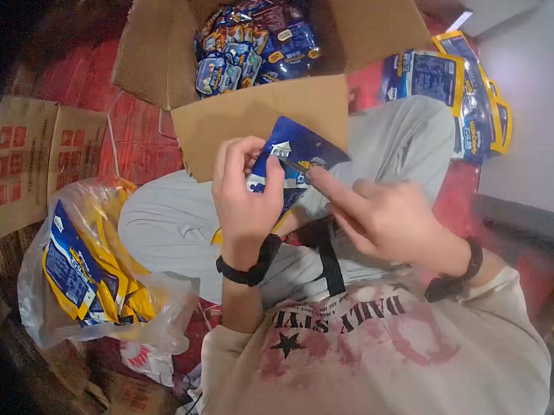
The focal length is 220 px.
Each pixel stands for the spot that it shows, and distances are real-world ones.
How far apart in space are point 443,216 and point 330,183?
0.62 m

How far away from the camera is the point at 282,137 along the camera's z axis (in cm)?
27.0

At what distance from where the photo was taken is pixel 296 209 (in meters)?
0.47

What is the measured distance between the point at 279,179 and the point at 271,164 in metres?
0.02

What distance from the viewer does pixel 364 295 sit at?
307 millimetres

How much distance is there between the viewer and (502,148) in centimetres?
38.2

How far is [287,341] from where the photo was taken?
26.3cm

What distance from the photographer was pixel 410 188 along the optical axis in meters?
0.20

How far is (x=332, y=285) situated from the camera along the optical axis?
0.40 meters

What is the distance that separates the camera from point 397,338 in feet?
0.69

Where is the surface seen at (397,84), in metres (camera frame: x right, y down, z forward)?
(0.317, -0.352, 0.481)

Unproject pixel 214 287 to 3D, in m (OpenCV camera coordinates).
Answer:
(-0.121, 0.144, 0.381)

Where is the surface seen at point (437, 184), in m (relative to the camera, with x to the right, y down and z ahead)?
(0.305, -0.048, 0.346)

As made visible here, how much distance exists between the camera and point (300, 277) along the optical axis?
0.44 metres

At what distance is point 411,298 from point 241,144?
0.32 metres
